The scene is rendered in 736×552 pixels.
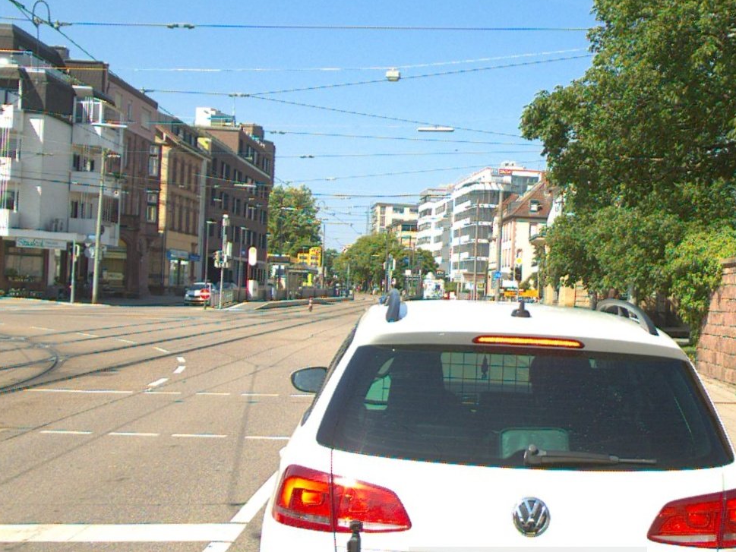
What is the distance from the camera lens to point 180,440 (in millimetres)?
11835

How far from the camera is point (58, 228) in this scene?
73.3 meters

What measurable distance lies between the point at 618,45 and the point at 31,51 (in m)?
58.3

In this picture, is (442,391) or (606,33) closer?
(442,391)

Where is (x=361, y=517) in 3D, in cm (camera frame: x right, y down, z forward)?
(-2, 69, 367)

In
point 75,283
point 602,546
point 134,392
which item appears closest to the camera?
point 602,546

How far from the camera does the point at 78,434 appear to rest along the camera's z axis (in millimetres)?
12331

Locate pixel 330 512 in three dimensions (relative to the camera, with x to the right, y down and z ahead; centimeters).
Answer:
(-11, 68, 371)

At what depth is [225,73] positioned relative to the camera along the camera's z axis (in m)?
42.8

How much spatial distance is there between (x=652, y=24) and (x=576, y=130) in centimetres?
320

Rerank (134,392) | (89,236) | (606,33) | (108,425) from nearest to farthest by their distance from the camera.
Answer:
(108,425)
(134,392)
(606,33)
(89,236)

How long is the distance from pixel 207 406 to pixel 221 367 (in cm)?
766

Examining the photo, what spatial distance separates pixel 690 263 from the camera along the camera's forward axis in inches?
858

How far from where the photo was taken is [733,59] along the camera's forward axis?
2696cm

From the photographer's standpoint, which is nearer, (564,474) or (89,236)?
(564,474)

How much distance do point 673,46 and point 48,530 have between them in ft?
63.6

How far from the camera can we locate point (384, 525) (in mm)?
3839

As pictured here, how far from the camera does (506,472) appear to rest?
140 inches

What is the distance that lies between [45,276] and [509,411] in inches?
2860

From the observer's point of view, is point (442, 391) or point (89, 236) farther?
point (89, 236)

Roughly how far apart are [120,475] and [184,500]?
1.33 metres

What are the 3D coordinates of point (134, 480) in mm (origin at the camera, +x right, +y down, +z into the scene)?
(-1766, 1481, 9505)

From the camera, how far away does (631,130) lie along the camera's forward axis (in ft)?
83.7
